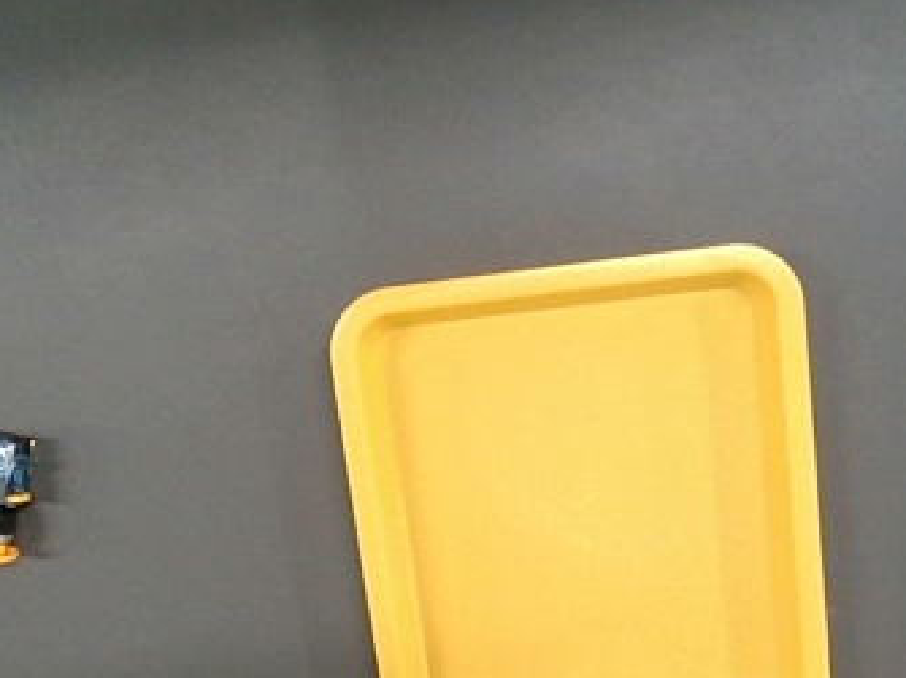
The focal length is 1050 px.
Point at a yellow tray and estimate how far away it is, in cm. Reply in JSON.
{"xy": [582, 438], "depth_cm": 62.0}
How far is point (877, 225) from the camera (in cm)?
58.6
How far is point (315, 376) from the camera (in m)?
0.62
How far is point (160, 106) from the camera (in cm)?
59.9
